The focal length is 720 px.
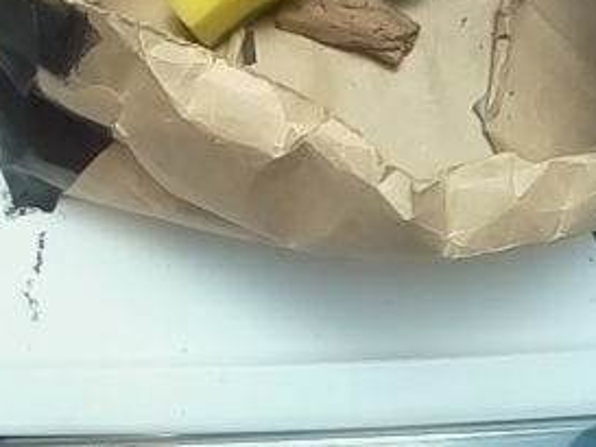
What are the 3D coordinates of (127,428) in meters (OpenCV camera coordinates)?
(-0.066, 0.080, 0.274)

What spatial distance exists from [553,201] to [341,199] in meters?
0.055

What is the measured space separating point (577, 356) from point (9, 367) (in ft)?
0.731

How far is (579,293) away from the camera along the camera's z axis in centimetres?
28.7

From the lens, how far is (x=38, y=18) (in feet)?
0.561

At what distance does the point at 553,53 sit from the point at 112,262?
7.77 inches

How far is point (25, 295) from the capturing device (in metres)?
0.279

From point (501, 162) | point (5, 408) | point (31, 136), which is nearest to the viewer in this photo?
point (501, 162)

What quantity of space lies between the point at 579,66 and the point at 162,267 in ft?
0.613

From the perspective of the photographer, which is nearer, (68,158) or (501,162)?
(501,162)

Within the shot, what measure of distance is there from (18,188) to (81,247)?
3.5 centimetres

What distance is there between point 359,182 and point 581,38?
0.175 meters

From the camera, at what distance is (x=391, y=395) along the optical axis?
0.280 meters

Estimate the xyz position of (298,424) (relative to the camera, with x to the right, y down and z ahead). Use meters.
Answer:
(0.000, 0.078, 0.277)

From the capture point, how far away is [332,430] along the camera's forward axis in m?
0.278

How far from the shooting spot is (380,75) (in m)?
0.296

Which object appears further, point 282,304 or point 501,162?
point 282,304

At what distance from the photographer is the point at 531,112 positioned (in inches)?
11.59

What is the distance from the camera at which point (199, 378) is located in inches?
10.93

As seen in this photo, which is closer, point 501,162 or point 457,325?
point 501,162

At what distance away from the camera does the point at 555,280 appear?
288 mm

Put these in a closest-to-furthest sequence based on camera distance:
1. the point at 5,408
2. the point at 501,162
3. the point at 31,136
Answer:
the point at 501,162 → the point at 31,136 → the point at 5,408

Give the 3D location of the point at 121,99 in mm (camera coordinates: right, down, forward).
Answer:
(-46, -33, 187)
